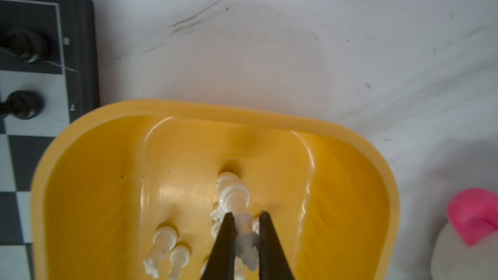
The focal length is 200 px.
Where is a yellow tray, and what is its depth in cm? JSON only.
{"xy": [127, 172], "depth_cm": 13.8}
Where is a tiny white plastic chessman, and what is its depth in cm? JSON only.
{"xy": [166, 235], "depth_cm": 15.2}
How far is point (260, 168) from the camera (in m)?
0.152
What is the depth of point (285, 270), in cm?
6.1
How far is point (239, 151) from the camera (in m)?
0.148
